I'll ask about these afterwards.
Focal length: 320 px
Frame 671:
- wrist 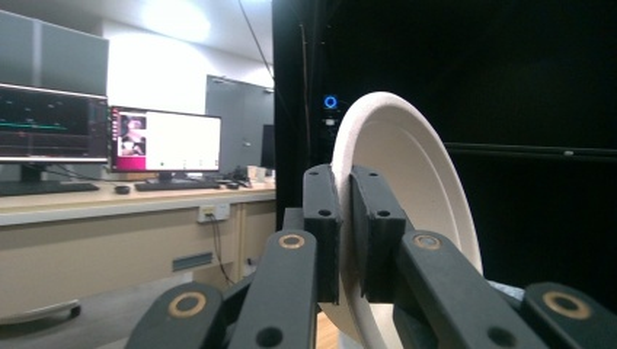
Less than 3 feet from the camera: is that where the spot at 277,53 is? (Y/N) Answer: N
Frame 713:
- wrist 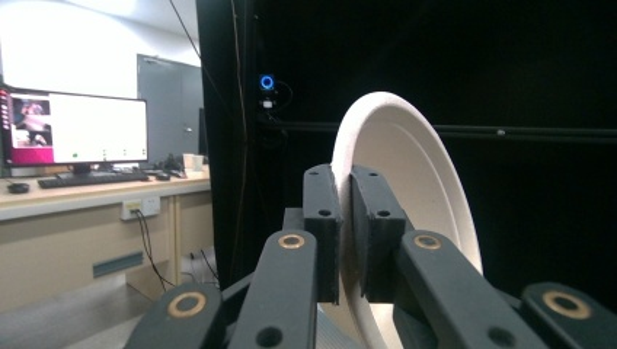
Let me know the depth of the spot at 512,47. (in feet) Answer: 3.1
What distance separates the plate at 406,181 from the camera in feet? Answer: 0.7
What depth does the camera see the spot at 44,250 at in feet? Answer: 4.0
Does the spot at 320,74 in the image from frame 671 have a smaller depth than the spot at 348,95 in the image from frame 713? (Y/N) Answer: N
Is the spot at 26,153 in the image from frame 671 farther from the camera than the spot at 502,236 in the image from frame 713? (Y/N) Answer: Y
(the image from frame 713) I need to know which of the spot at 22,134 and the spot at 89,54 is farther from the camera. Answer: spot at 89,54
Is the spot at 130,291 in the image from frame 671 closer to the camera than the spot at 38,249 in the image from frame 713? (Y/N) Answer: N
